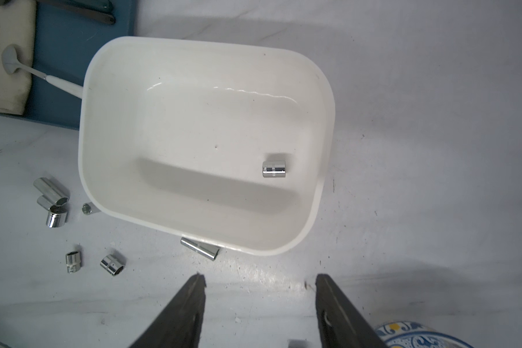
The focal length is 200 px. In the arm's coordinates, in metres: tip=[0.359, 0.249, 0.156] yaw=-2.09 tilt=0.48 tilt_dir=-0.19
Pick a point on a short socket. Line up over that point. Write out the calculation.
Short socket: pixel (73, 256)
Spot straight below the gripper: (282, 218)
Offset right in the picture ≈ -0.298 m
Offset up in the picture ≈ -0.063 m
Picture right, in the arm's axes = (cos(yaw), sin(yaw)) = (cos(-2.09), sin(-2.09)) = (-0.496, -0.868)
Picture up, in the arm's axes = (-sin(yaw), cos(yaw)) = (0.868, -0.496)
Move = offset right × picture right + offset up × picture up = -0.298 × (-0.496, -0.868) + (-0.063) × (0.868, -0.496) = (0.093, 0.290) m
New position = tip + move = (0.359, 0.249) + (0.093, 0.290) = (0.452, 0.539) m
Distance to move = √(0.093² + 0.290²) = 0.305 m
Lined up to begin with (within 0.02 m)? 0.305 ≥ 0.02, so no
